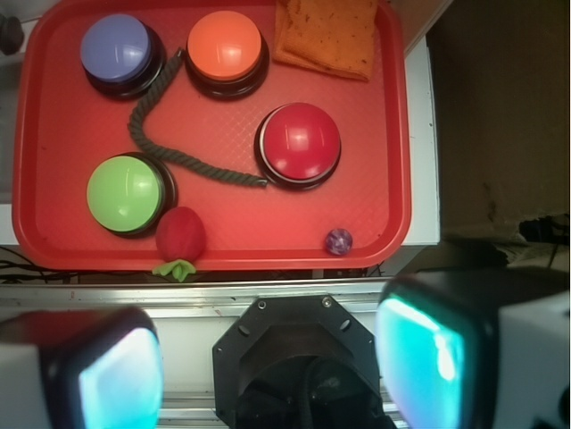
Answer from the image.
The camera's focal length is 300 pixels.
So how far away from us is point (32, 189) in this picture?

29.2 centimeters or so.

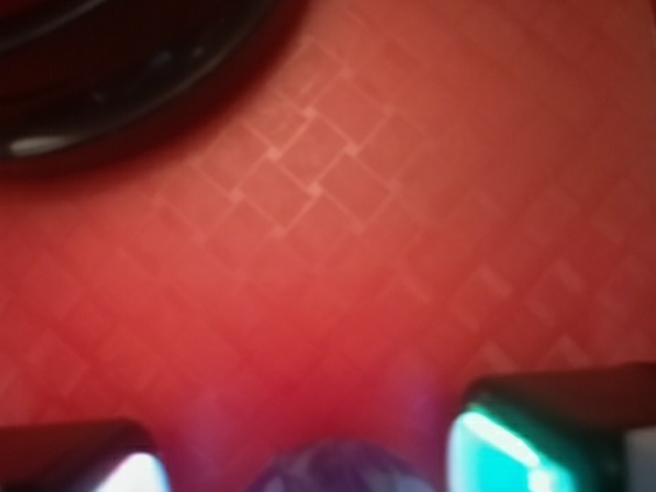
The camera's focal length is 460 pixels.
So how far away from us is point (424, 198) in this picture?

7.8 centimeters or so.

